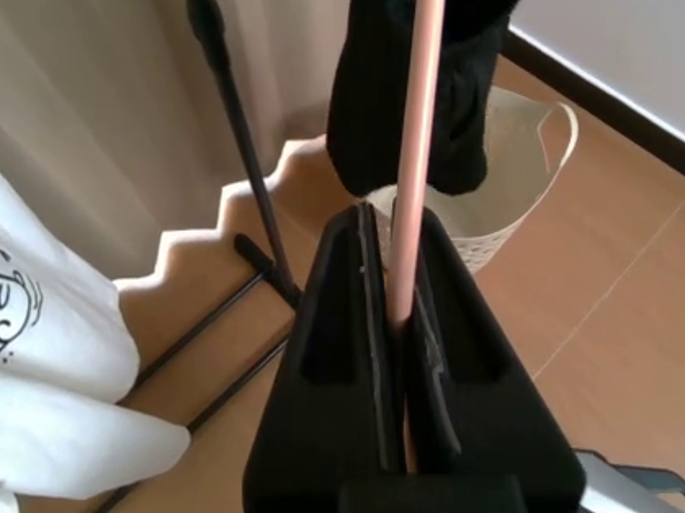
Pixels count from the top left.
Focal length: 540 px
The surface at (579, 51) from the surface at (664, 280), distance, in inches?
23.5 in
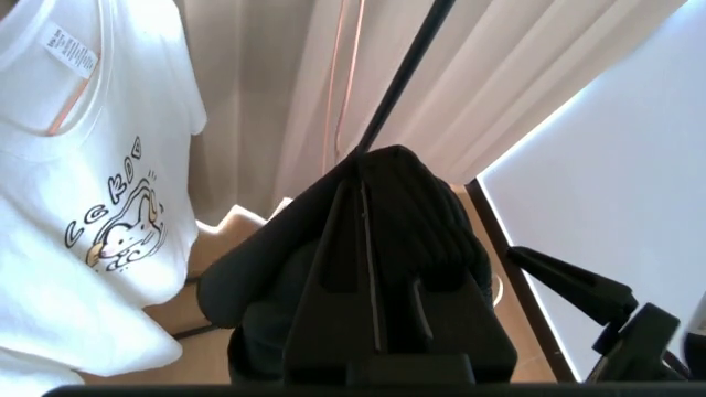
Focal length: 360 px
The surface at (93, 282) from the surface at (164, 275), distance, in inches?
15.0 in
